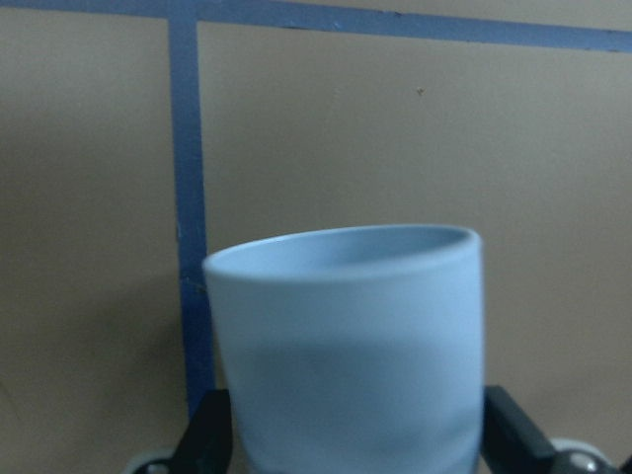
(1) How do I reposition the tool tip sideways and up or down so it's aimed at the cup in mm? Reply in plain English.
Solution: Centering the claw on the cup means moving it 4 millimetres to the left and 40 millimetres up.
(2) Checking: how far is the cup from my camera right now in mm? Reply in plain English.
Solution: Relative to the camera, the cup sits at a depth of 114 millimetres.
